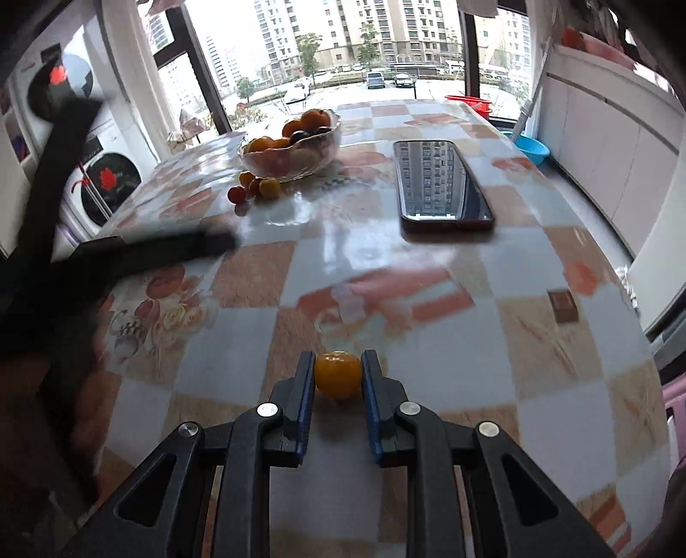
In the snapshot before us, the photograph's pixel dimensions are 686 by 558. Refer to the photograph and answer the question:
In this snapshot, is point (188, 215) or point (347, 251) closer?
point (347, 251)

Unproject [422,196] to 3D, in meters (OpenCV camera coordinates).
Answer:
(0.069, -0.078, 0.195)

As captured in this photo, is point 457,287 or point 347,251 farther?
point 347,251

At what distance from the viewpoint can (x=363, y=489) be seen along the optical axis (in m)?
0.093

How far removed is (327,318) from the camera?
0.499 ft

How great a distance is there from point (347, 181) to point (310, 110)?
11.5cm

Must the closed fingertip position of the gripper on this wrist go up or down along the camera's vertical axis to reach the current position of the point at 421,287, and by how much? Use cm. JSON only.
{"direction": "up", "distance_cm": 4.0}

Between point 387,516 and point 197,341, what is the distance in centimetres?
15.4

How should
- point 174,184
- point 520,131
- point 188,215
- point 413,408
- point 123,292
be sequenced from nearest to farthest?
1. point 413,408
2. point 123,292
3. point 188,215
4. point 174,184
5. point 520,131

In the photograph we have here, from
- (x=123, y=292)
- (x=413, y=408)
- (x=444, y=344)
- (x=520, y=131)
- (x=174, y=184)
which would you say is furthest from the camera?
(x=520, y=131)

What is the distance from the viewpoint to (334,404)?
4.75 inches

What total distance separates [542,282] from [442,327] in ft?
0.264

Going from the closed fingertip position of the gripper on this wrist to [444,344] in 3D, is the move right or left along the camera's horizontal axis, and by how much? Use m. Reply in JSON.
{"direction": "right", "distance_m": 0.055}

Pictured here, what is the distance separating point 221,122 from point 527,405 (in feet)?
6.763

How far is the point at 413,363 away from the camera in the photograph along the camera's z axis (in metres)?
0.126

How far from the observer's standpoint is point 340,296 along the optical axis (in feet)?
0.526

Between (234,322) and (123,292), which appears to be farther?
(123,292)

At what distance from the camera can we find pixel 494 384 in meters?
0.108

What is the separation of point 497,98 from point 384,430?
2.341 m

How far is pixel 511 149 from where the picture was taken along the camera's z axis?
241 millimetres

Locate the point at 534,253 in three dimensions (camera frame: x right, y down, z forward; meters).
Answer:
(0.140, -0.028, 0.147)

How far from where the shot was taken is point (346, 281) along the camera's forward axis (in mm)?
166

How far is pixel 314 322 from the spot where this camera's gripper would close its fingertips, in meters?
0.033

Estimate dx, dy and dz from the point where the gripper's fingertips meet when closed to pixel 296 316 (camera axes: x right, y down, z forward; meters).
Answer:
(-0.025, -0.022, 0.028)

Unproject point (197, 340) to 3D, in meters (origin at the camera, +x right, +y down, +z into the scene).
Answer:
(-0.094, 0.032, 0.161)

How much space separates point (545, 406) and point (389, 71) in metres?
3.589

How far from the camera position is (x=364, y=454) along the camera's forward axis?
0.339 feet
